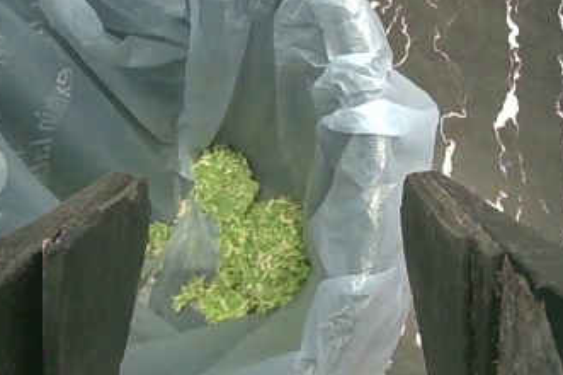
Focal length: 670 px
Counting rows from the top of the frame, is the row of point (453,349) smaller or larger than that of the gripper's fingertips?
larger

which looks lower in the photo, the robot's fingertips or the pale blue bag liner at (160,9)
the robot's fingertips

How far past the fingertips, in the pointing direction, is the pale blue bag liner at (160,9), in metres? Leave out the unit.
0.12

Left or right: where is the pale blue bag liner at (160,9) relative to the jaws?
left

